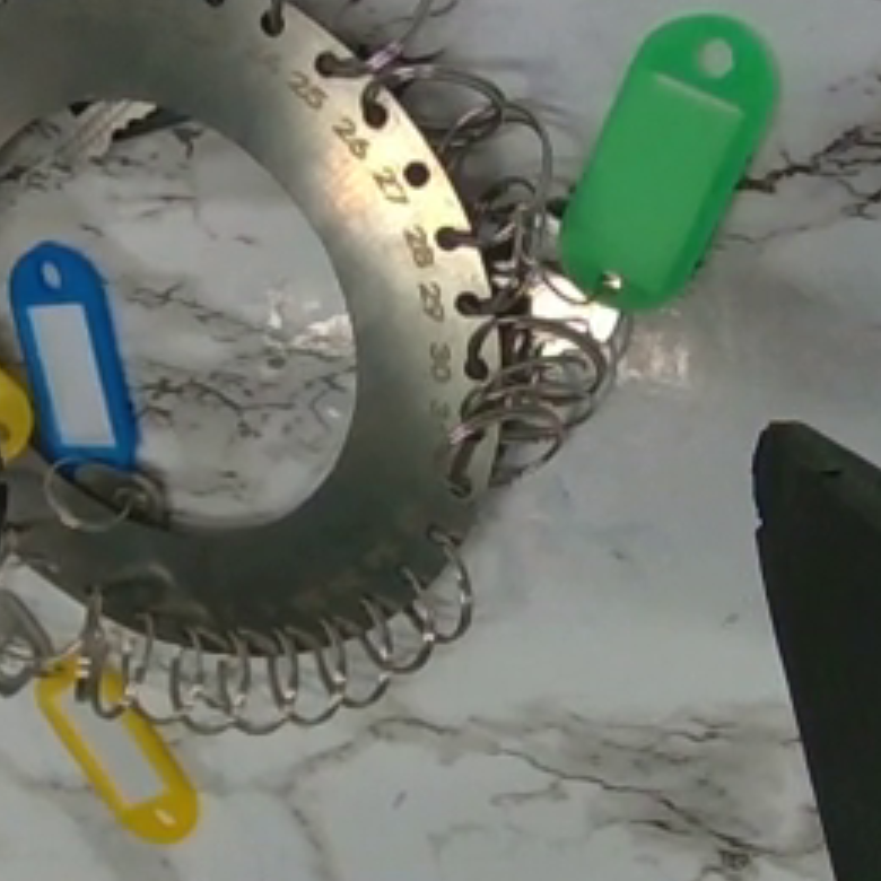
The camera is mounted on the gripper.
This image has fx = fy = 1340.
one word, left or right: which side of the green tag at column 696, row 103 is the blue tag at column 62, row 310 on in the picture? left
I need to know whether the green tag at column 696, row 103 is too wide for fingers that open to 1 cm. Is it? yes
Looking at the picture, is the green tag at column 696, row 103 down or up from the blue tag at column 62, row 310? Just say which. up
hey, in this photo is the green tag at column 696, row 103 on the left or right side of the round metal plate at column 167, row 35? right
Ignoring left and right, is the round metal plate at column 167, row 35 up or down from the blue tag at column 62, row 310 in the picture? up
